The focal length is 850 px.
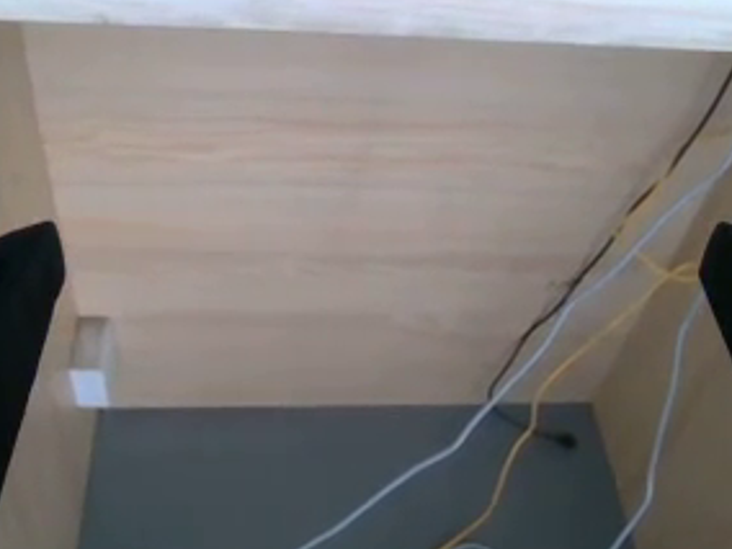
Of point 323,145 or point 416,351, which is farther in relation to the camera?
point 416,351

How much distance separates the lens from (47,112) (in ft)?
2.652

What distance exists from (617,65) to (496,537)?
619 mm

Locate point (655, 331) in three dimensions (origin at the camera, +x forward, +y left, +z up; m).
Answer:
(1.083, -0.362, -0.074)

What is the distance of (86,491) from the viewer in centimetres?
108.6

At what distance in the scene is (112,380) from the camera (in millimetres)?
1041

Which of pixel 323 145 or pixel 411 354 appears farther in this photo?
pixel 411 354

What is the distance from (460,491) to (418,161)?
482 mm

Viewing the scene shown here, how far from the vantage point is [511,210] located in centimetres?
97.5

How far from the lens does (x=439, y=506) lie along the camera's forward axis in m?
1.134

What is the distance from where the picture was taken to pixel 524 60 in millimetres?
835

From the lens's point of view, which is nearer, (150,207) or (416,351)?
(150,207)

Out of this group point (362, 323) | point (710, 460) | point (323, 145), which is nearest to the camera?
point (323, 145)

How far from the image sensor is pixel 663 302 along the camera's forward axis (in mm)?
1065

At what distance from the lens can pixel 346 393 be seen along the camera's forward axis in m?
1.200

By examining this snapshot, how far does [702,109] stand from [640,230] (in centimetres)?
16.1

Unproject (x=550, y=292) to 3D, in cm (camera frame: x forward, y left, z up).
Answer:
(108.3, -23.0, -2.6)

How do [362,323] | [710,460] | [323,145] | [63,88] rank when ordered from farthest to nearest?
[362,323], [710,460], [323,145], [63,88]

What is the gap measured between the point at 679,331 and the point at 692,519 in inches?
8.67

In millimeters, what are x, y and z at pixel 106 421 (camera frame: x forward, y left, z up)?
(1147, 355, -205)

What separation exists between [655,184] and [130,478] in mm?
744

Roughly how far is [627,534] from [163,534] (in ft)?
1.998

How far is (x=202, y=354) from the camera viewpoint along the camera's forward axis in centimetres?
110.5
